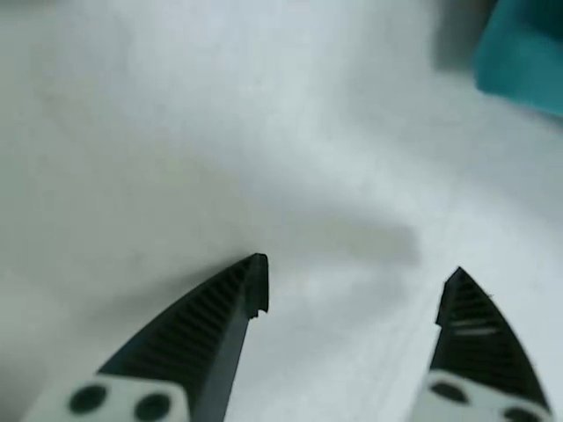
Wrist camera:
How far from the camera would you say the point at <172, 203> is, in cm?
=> 12
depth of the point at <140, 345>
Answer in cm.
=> 9
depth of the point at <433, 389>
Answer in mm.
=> 76
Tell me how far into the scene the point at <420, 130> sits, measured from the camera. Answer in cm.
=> 13
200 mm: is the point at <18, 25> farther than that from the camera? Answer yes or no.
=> No.
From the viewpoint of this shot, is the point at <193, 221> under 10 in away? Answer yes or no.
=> Yes.
